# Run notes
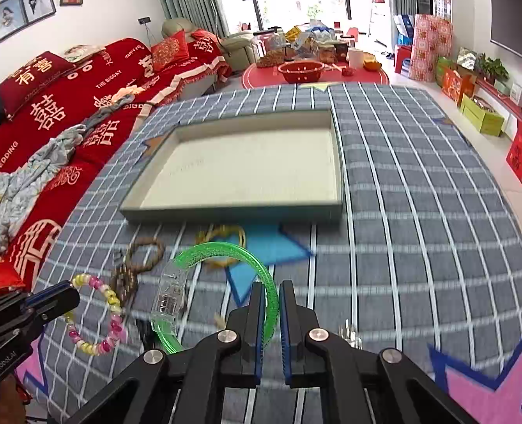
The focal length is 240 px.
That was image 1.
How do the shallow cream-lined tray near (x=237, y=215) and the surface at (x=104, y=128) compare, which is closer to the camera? the shallow cream-lined tray near (x=237, y=215)
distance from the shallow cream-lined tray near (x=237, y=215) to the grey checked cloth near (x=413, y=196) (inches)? 8.2 inches
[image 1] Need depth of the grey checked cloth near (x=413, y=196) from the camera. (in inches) 9.7 inches
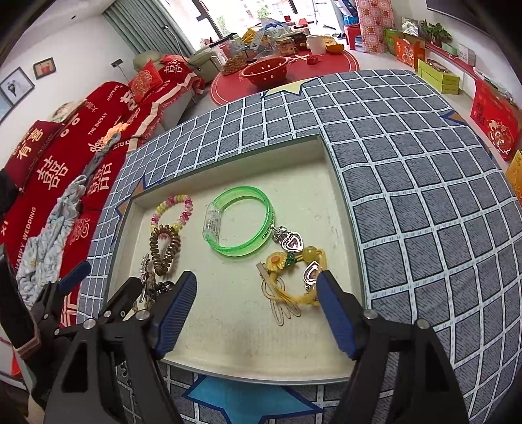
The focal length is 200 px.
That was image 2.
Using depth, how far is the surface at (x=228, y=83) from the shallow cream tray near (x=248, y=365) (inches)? 39.2 inches
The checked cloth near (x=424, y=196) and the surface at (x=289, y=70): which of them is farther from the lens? the surface at (x=289, y=70)
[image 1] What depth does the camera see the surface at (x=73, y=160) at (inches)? 34.8 inches
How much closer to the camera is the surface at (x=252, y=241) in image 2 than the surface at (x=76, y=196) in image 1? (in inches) 23.2 inches
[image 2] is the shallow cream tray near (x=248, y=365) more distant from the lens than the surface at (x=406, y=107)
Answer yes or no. no
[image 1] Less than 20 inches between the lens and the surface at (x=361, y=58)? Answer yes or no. no
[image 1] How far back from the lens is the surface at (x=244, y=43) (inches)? 82.2 inches
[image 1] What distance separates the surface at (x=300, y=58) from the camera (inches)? 42.3 inches
